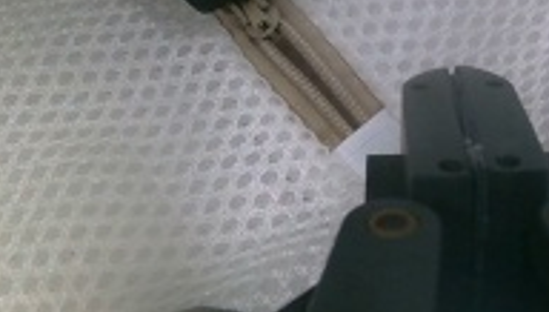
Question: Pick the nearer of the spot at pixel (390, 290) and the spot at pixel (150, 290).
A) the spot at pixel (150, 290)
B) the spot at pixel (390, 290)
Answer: B)

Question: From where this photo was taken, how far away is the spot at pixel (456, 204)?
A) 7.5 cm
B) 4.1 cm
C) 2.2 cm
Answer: A)

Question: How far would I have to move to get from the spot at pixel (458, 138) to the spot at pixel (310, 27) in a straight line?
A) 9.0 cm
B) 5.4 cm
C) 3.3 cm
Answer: B)

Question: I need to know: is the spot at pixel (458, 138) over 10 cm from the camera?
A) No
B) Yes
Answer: A)

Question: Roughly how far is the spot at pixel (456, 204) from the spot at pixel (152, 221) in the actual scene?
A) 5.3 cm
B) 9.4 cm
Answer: A)

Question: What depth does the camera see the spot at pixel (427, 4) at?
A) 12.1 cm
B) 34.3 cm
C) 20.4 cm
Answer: A)

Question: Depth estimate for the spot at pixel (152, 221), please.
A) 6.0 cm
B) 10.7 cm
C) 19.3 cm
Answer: B)

